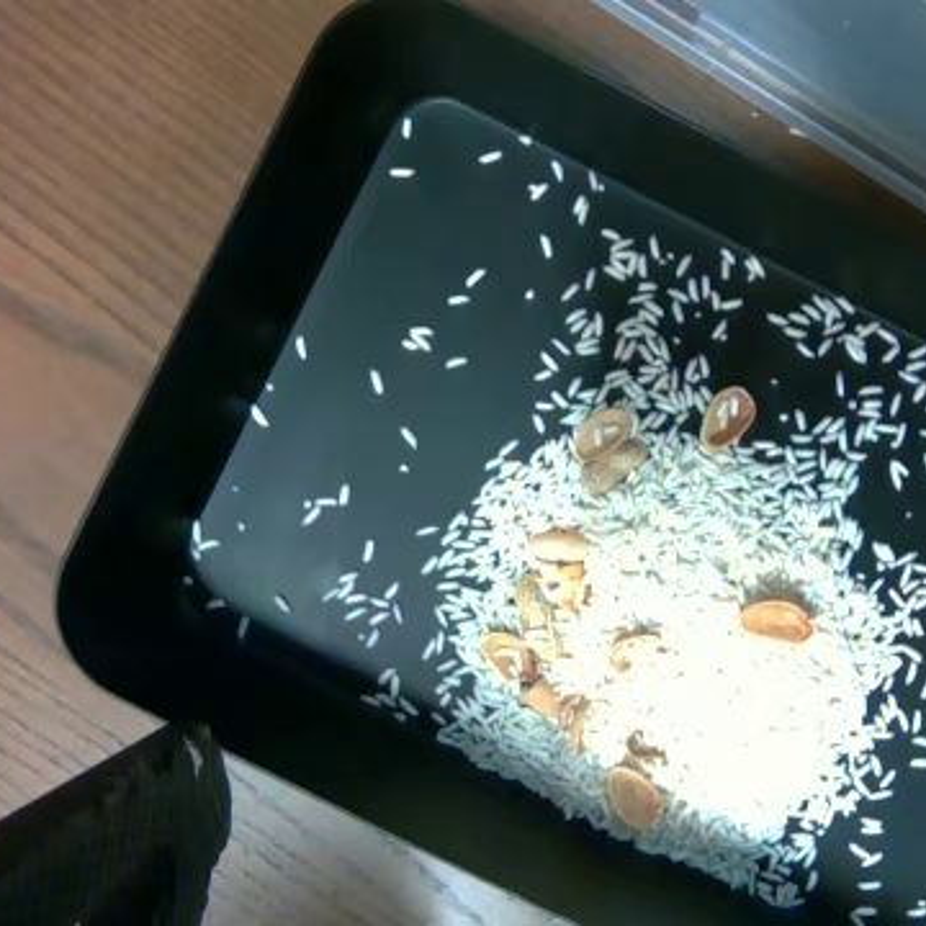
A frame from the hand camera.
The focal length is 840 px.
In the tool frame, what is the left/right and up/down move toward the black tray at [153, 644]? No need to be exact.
12 centimetres to the left; 7 centimetres down
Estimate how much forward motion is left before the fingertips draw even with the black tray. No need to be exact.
11 centimetres
